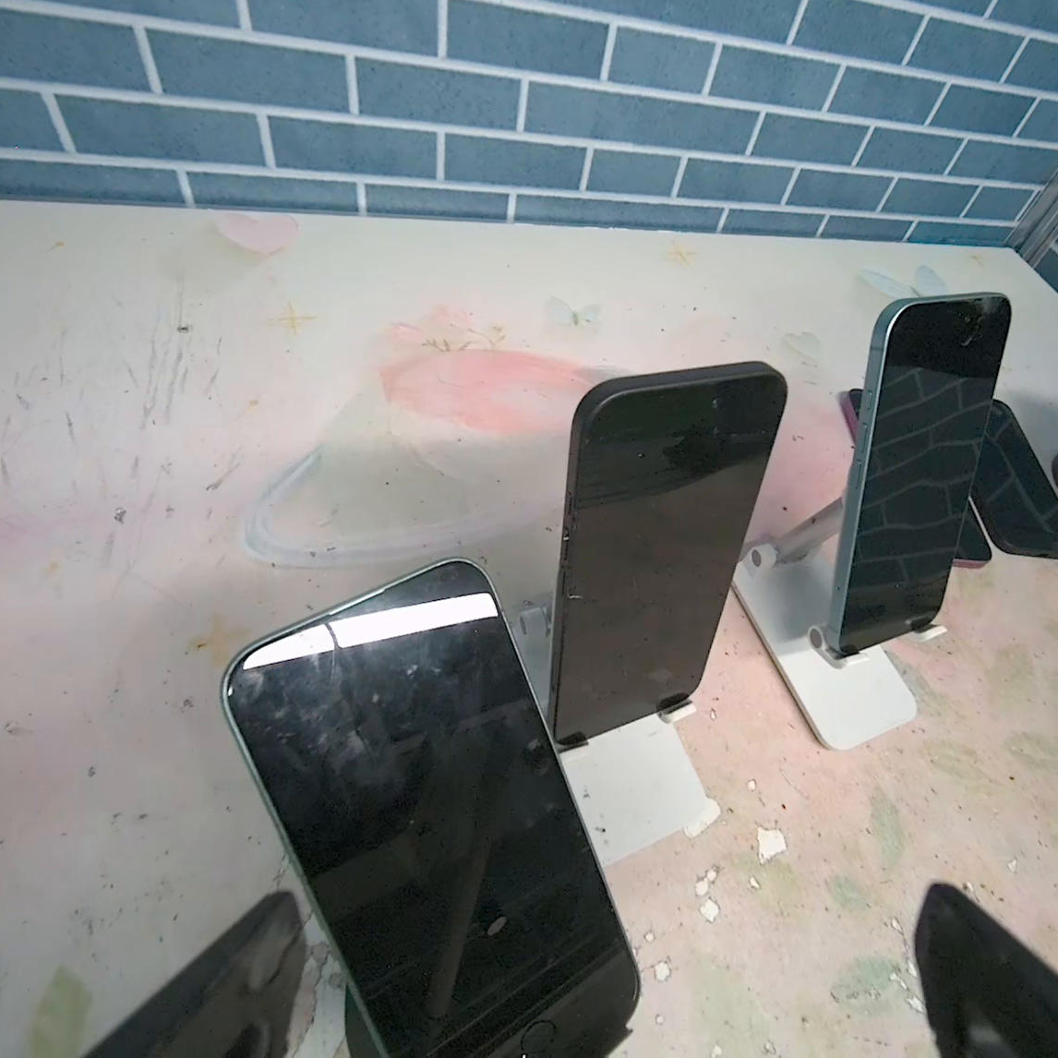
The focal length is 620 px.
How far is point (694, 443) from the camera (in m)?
0.187
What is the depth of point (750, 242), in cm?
59.9
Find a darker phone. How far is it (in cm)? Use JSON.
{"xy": [939, 340], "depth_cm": 24.3}
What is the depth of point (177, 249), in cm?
41.8
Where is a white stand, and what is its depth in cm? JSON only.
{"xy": [631, 775], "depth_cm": 28.2}
